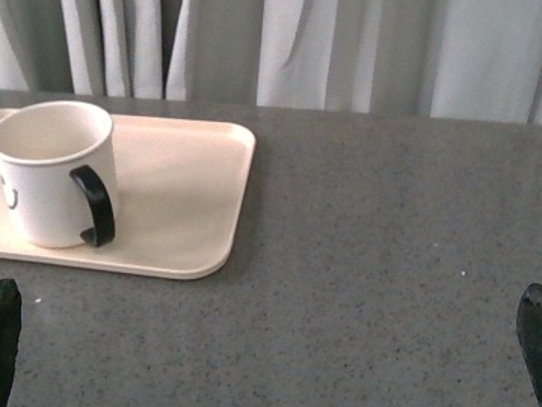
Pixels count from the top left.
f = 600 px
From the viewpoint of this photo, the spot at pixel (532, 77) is 61.4 cm away.
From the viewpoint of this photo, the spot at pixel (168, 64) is 67.8 cm away.
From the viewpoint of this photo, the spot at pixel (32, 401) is 35.8 cm away.
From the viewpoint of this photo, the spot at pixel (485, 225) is 51.9 cm away.
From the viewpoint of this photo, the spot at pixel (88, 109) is 47.8 cm away.
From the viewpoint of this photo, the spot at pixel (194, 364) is 38.8 cm away.
